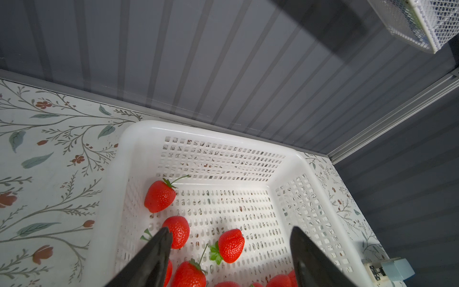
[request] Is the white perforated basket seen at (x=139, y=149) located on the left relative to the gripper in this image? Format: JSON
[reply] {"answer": true}
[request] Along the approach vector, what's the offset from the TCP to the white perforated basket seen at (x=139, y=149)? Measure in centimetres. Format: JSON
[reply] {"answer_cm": 11.2}
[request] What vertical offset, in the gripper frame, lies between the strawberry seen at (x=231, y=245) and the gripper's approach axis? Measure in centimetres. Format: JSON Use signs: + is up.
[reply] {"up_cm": -14.6}
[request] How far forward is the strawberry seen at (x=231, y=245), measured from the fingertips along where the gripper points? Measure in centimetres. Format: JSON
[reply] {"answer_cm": 8.6}
